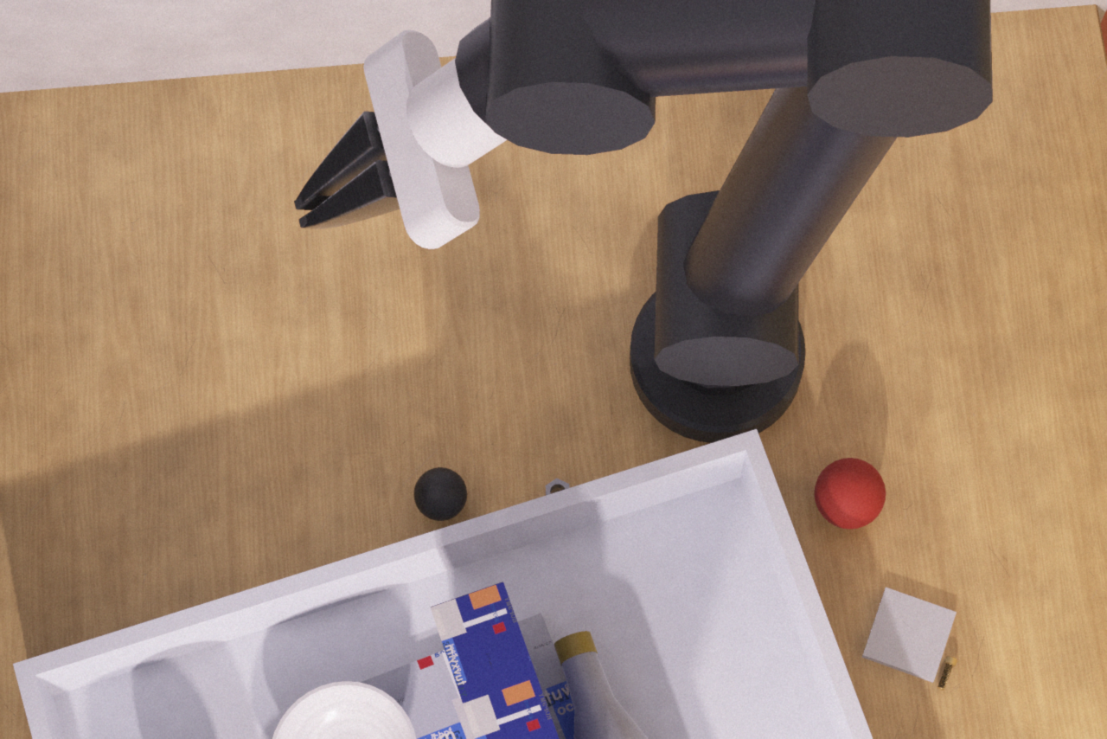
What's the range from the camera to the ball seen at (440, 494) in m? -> About 2.03 metres.
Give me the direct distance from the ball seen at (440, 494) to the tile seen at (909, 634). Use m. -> Around 0.39 metres.
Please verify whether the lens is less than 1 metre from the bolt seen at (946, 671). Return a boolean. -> false
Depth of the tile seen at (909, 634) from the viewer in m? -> The tile seen at (909, 634) sits about 2.02 metres away.
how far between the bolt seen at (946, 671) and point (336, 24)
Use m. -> Close to 0.73 metres.
